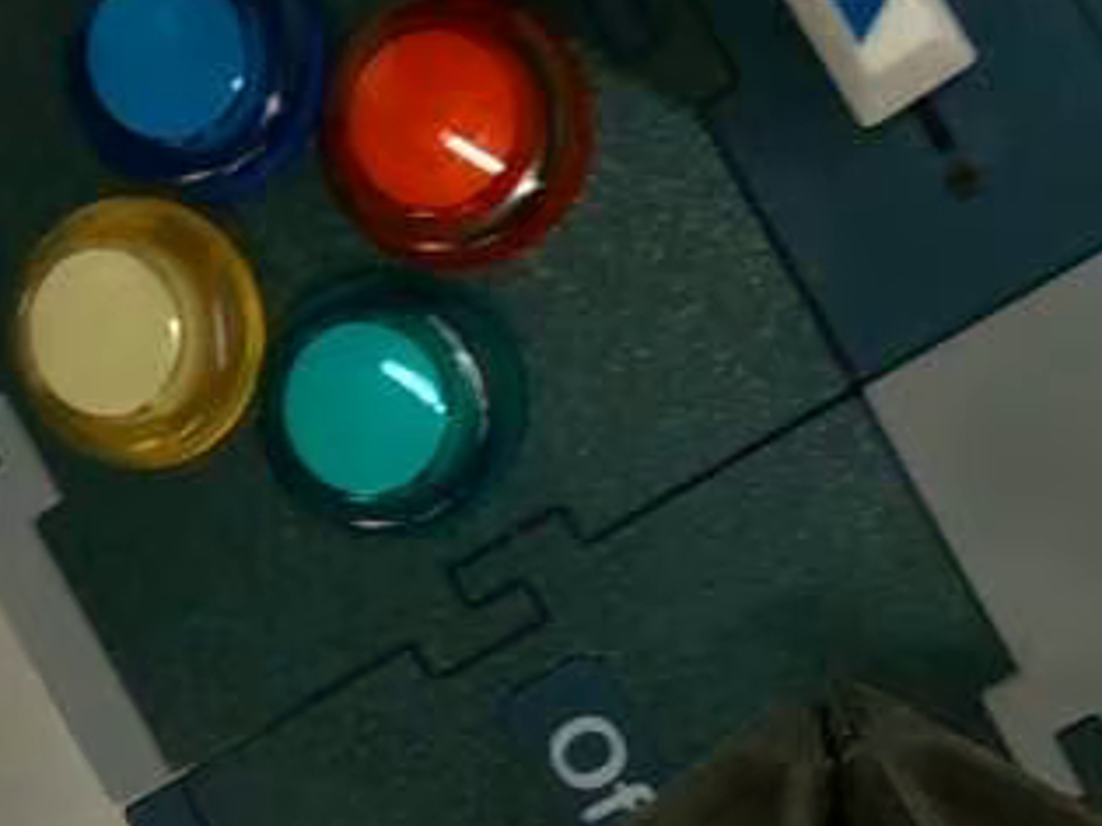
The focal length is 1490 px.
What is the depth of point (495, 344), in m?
0.17
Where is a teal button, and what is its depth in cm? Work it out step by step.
Location: (386, 386)
Opposite edges: (285, 418), (484, 418)
Size in pixels = 484 - 285 = 199 px
True size ≈ 2.3 cm
Depth = focal length × true size / size in pixels = 1490 × 2.3 / 199 = 17.2 cm
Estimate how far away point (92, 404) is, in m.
0.18
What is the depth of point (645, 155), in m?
0.17
